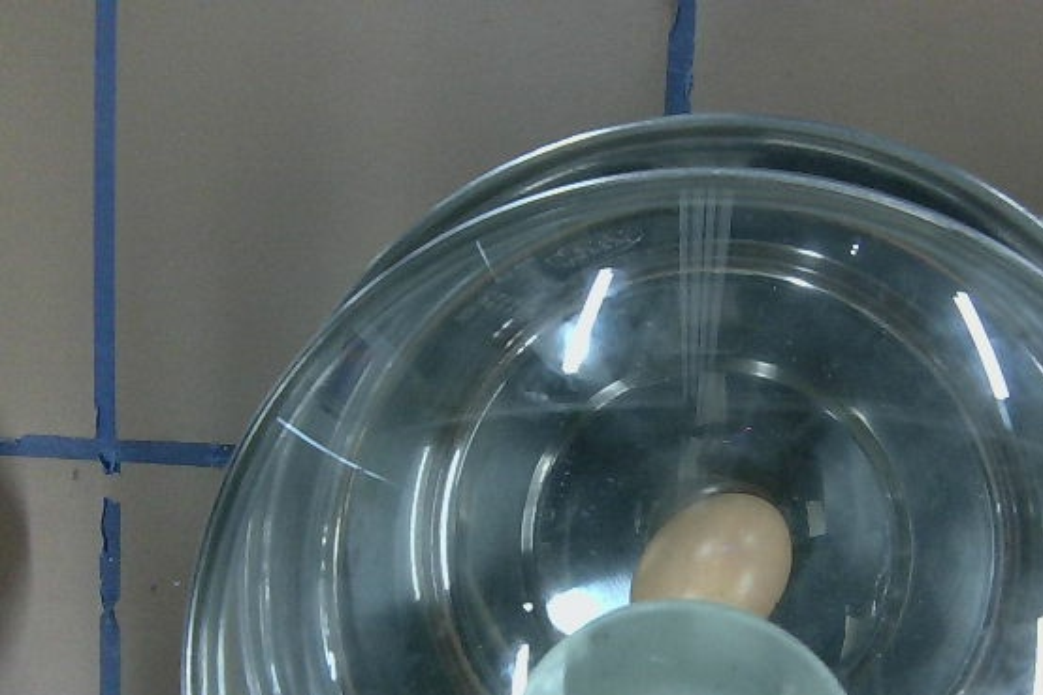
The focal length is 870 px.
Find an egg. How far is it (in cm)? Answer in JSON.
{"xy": [722, 550], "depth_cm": 29.9}
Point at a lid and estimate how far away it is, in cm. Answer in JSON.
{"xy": [722, 362], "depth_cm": 28.1}
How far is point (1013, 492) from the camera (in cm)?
26.1
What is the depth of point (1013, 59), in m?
0.314
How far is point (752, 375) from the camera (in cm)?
28.4
